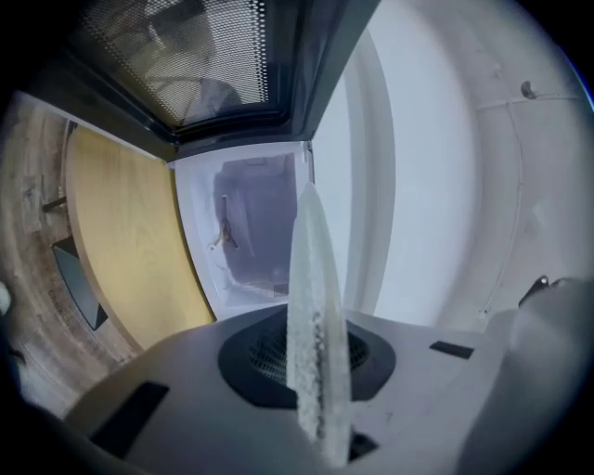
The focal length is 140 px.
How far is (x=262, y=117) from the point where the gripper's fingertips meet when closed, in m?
0.206

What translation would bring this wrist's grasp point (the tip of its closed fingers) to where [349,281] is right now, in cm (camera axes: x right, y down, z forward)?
(32.3, 24.6, 76.5)

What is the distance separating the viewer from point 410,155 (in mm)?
552

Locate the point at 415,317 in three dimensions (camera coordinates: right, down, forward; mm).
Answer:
(1126, 793, 1015)

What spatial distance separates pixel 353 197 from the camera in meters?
0.726

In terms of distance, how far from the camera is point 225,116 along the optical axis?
0.128 metres

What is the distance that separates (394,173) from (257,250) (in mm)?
710

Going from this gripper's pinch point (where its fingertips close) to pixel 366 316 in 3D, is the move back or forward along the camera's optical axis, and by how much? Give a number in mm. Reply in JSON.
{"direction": "back", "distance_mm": 30}

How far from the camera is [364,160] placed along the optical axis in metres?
0.682

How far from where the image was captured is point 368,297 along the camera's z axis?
85.5 centimetres

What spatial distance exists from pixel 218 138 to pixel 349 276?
0.920 m

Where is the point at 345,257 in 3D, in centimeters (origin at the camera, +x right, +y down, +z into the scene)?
(27.9, 12.7, 81.7)

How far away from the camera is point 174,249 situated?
200 millimetres

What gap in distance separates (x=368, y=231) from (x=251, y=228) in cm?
67.3

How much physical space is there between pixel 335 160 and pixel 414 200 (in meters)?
0.484

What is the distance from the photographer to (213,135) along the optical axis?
0.137 metres

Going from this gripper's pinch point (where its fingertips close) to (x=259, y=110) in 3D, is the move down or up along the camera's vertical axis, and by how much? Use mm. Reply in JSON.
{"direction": "up", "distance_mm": 204}

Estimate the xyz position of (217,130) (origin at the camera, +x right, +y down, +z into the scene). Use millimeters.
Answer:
(-102, -133, 135)

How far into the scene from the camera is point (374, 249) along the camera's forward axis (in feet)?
2.599

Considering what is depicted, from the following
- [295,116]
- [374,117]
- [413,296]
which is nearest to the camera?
[295,116]

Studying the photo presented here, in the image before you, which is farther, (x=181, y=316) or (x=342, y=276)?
(x=342, y=276)

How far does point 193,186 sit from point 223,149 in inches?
3.22

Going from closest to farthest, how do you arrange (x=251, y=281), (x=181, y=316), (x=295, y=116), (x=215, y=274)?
1. (x=295, y=116)
2. (x=181, y=316)
3. (x=215, y=274)
4. (x=251, y=281)

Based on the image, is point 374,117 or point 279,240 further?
point 374,117

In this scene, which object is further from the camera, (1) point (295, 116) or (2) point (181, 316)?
(2) point (181, 316)

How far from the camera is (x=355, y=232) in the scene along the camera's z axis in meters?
0.786

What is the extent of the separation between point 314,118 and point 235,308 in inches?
14.02
